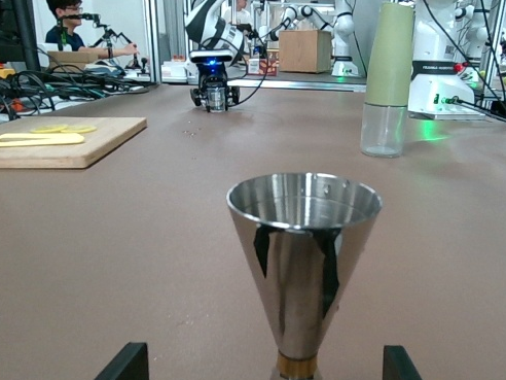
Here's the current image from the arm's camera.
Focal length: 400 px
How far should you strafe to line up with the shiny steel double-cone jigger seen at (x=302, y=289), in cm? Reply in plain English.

1.3 centimetres right or so.

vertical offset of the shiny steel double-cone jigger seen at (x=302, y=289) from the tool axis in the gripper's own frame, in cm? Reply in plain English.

4.1 centimetres up.

